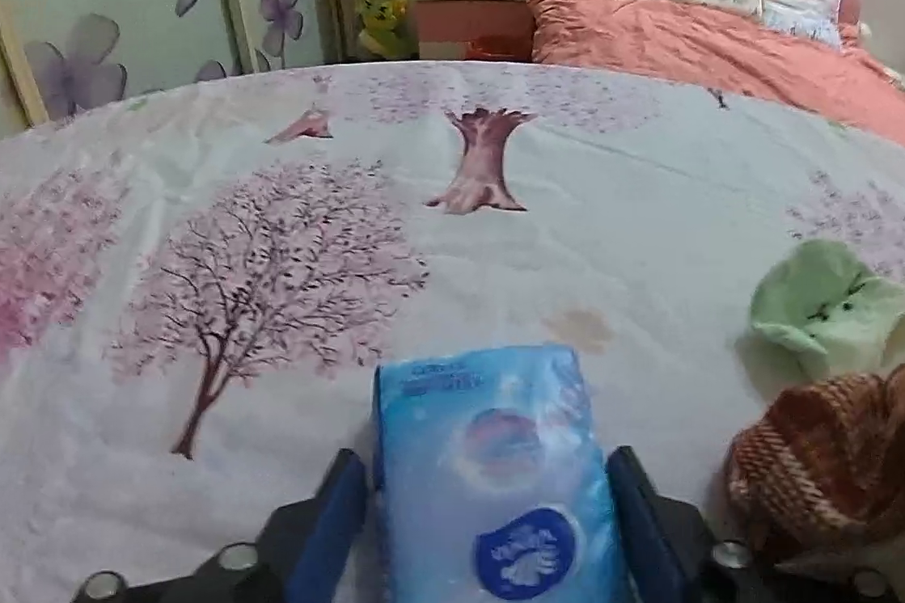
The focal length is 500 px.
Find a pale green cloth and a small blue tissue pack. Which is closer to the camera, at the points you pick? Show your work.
Pale green cloth: at (821, 304), depth ≈ 15.6 cm
Small blue tissue pack: at (501, 541), depth ≈ 9.6 cm
Depths: 9.6 < 15.6
Closer to the camera: small blue tissue pack
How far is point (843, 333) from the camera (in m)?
0.138
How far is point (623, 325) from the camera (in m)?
0.161
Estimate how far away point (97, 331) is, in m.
0.152
